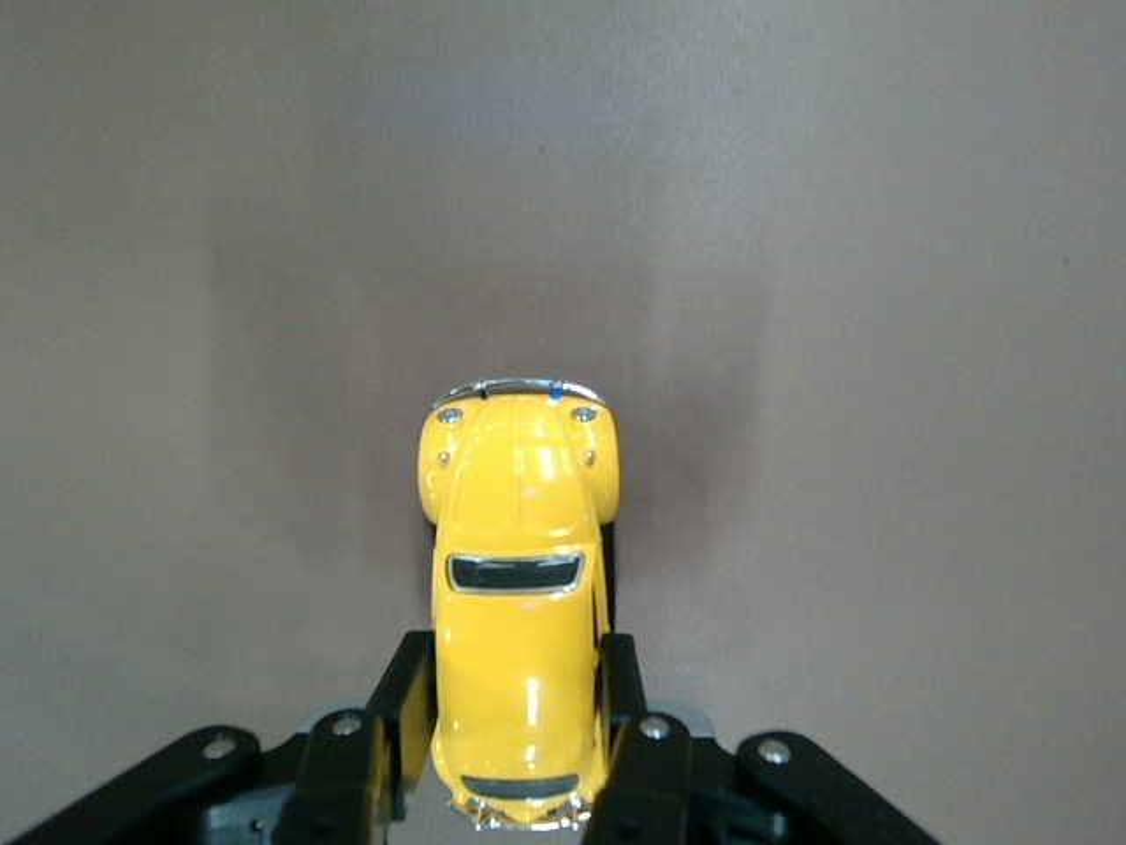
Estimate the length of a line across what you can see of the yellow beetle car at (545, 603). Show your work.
True size ≈ 3.9 cm
Edges: (433, 603), (613, 603)
Size in pixels = 613 - 433 = 180 px
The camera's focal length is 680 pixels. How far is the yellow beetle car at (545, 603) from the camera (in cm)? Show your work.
Distance from the camera = focal length · true size / size in pixels = 680 · 3.9 / 180 = 14.7 cm
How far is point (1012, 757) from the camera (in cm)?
17.2
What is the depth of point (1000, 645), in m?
0.169
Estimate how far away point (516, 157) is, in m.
0.160
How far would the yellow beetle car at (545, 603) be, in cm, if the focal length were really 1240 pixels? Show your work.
Distance from the camera = focal length · true size / size in pixels = 1240 · 3.9 / 180 = 26.9 cm
